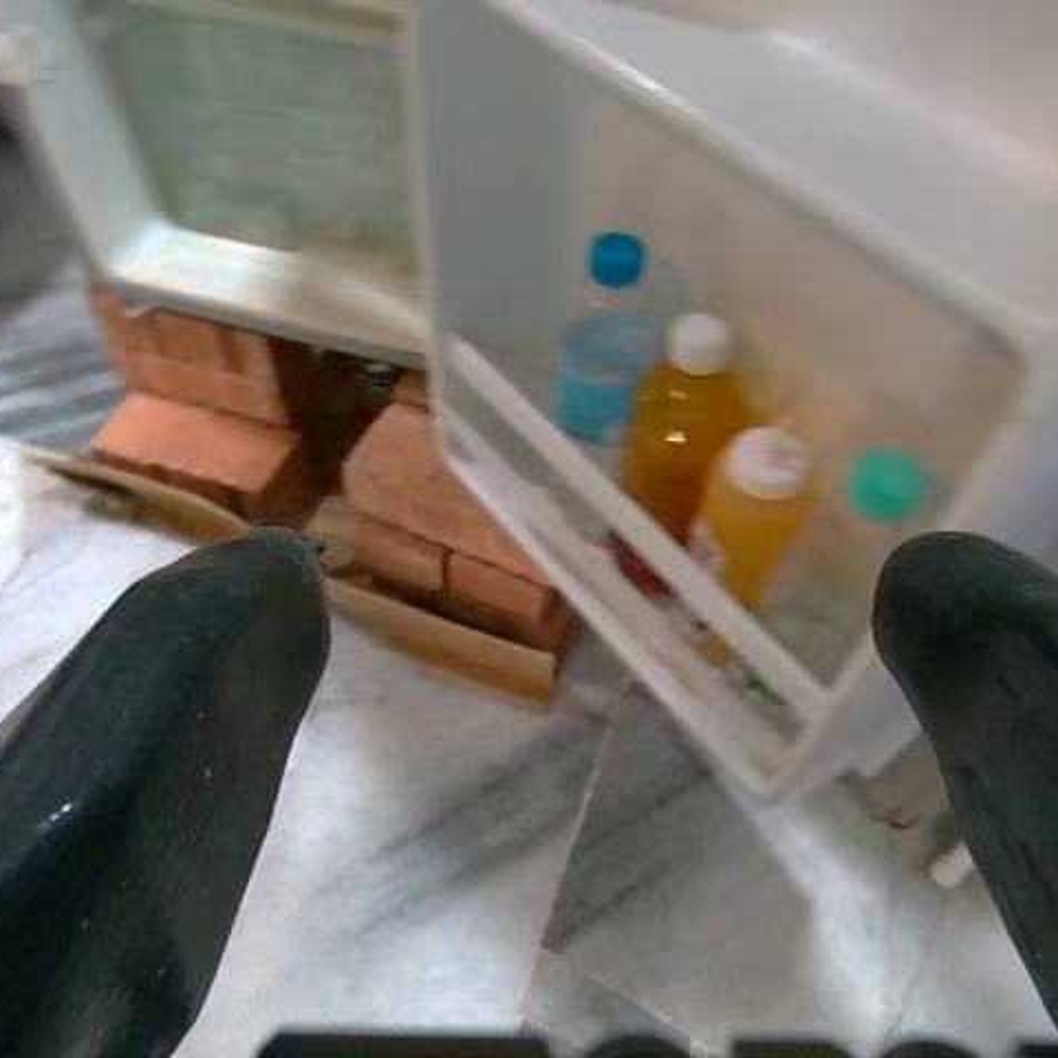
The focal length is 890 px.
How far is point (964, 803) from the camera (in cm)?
8.7
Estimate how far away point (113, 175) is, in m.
0.808
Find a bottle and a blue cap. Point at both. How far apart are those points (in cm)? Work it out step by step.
Bottle: pixel (609, 342), depth ≈ 49.8 cm
Blue cap: pixel (616, 254), depth ≈ 46.2 cm
Offset in the image plane ≈ 3.8 cm
Depth offset = 49.8 - 46.2 = 3.6 cm
Distance = √(offset in the image plane² + depth offset²) = √(3.8² + 3.6²) = 5.2 cm
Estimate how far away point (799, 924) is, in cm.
75.1
